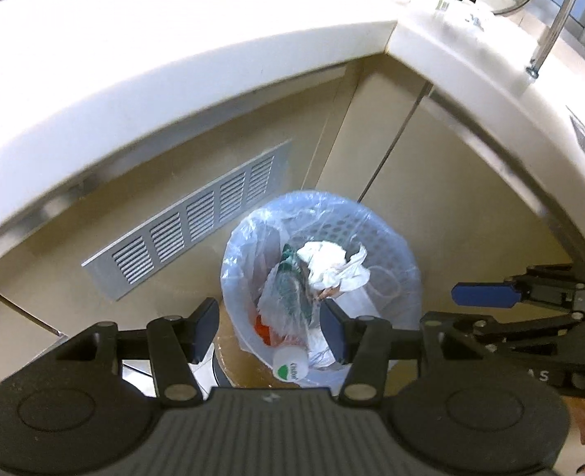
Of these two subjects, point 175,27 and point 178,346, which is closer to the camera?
point 178,346

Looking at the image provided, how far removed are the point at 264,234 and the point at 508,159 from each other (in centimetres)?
28.4

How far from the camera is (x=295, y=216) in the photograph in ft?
1.295

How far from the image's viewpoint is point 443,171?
30.2cm

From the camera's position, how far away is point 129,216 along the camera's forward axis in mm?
194

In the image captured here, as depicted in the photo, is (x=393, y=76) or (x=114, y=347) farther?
(x=393, y=76)

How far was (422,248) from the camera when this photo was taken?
1.250ft

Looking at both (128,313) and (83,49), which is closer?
(83,49)

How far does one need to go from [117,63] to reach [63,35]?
78 millimetres

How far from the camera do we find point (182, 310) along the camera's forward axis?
0.405 metres

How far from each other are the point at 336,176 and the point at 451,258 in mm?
195

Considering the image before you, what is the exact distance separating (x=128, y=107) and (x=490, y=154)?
303 mm

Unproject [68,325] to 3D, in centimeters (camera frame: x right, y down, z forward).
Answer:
(-20.0, 8.1, 21.5)

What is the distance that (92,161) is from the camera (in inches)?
4.45

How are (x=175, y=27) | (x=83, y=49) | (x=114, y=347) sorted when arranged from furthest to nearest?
(x=175, y=27) → (x=83, y=49) → (x=114, y=347)

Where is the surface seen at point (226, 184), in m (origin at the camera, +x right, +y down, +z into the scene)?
(-0.058, -0.047, 0.265)

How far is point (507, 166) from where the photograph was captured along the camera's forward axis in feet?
0.790

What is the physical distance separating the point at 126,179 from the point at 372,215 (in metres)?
0.315

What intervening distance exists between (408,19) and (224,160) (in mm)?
230

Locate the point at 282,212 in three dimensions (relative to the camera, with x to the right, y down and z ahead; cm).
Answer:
(-1.2, -3.2, 37.7)

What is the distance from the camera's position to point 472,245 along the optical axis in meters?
0.320

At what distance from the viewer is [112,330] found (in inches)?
3.29

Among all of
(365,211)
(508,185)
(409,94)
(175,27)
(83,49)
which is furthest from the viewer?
(365,211)
